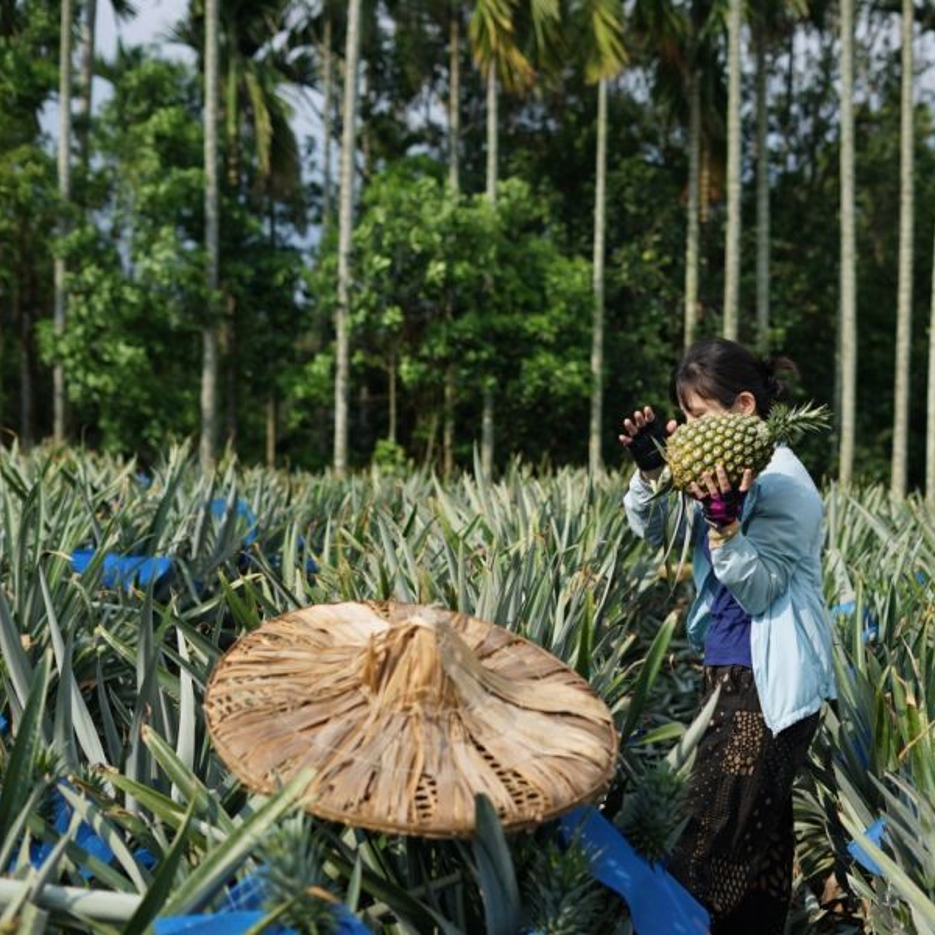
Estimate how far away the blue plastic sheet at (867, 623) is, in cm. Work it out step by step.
Endpoints: (832, 604), (877, 639)
Physical span ≈ 17.9 cm
Apparent span = √((877 - 832)² + (639 - 604)²) = 57 px
Focal length ≈ 1000 px
Distance from the camera = focal length × physical span / apparent span = 1000 × 17.9 / 57 = 314.0 cm
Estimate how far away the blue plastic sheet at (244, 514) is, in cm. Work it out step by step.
Endpoints: (213, 499), (256, 536)
Physical span ≈ 21.6 cm
Apparent span = √((256 - 213)² + (536 - 499)²) = 57 px
Distance from the camera = focal length × physical span / apparent span = 1000 × 21.6 / 57 = 378.9 cm
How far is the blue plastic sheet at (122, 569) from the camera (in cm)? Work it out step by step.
Endpoints: (70, 562), (171, 570)
Physical span ≈ 29.0 cm
Apparent span = √((171 - 70)² + (570 - 562)²) = 101 px
Distance from the camera = focal length × physical span / apparent span = 1000 × 29.0 / 101 = 287.1 cm
